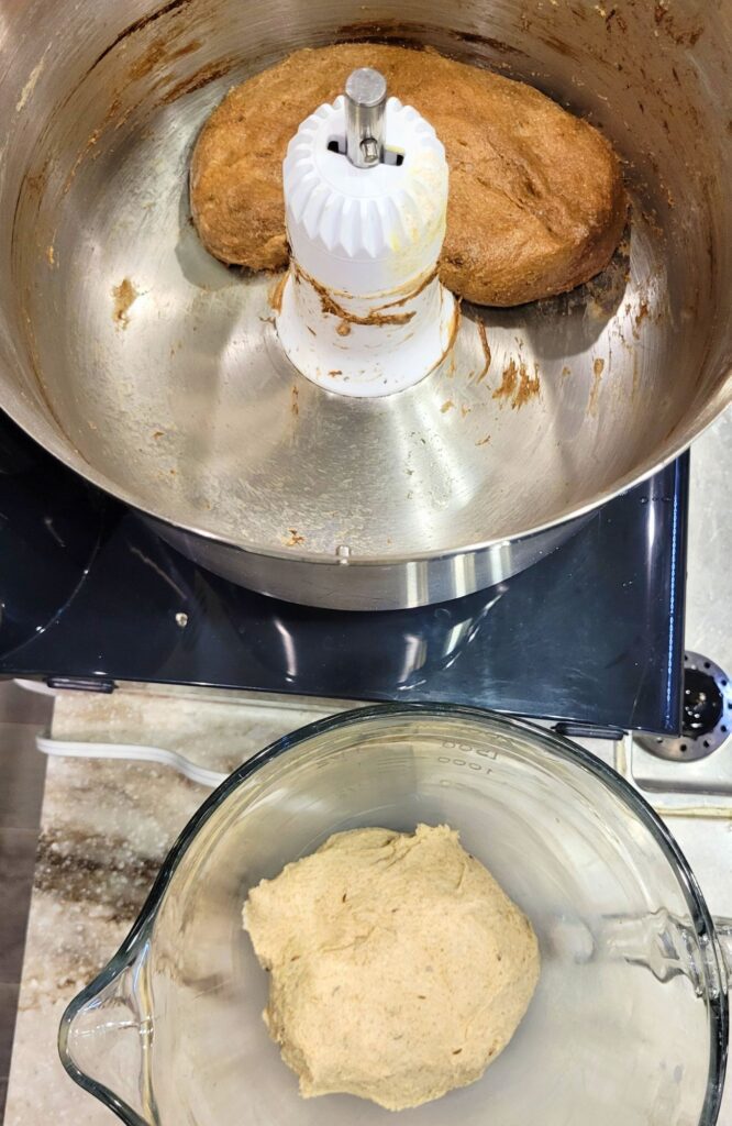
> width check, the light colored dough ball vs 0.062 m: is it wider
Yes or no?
Yes
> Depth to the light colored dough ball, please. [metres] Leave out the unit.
0.604
